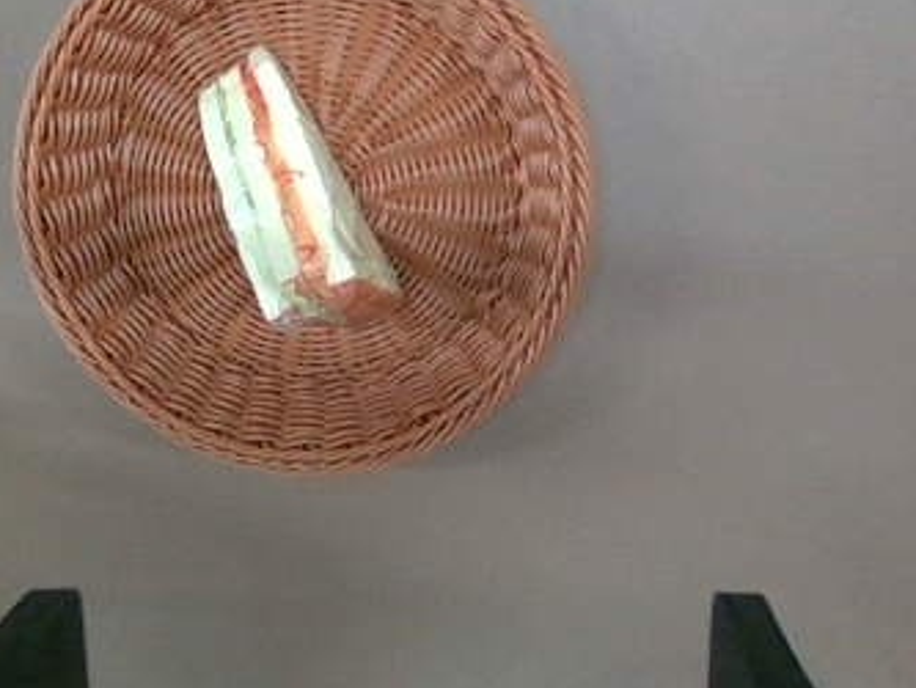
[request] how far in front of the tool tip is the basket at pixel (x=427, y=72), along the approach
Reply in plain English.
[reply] The approach-axis offset between the TCP and the basket at pixel (x=427, y=72) is 16.6 inches.
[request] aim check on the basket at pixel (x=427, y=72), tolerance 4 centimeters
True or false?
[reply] False.
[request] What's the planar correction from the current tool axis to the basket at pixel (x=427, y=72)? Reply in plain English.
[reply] To center the basket at pixel (x=427, y=72) on the tool axis, the gripper moves 0.6 inches left and 3.4 inches up.
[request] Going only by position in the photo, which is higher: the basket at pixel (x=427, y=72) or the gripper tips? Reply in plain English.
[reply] In the photo, the basket at pixel (x=427, y=72) appears higher than the gripper tips.
